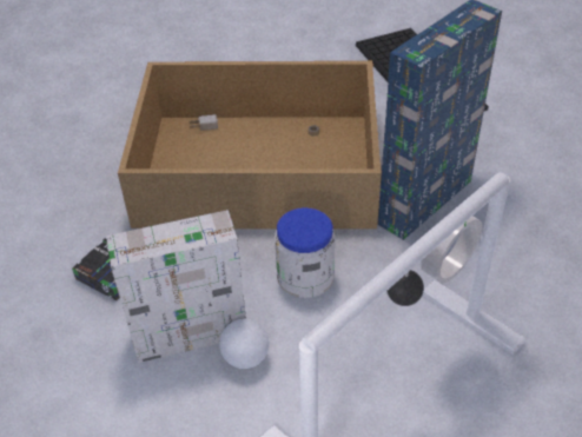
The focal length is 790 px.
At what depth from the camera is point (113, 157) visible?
1.423 meters

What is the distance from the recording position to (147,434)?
1.025 meters

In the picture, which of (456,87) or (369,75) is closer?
(456,87)

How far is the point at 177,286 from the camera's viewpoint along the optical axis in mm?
1019

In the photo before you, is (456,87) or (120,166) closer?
(456,87)

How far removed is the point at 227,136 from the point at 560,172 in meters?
0.590

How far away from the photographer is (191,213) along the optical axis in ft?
4.153

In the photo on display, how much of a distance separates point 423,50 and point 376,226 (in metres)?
0.325

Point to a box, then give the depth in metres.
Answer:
[435,114], 1.125 metres

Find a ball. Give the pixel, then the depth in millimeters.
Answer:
(407, 290), 879 millimeters

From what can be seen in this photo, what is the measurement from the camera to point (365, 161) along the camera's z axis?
1392 mm

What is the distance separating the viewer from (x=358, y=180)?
1.206m

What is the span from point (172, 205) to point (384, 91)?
52.1 centimetres

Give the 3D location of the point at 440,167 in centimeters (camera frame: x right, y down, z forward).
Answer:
(23.1, -7.8, 122.7)

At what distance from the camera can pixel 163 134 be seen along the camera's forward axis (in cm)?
146.0

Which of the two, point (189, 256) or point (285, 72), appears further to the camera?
point (285, 72)

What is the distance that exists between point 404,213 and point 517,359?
277 mm

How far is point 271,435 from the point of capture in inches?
39.60

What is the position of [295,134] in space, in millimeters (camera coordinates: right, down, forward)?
(8, -153, 1450)
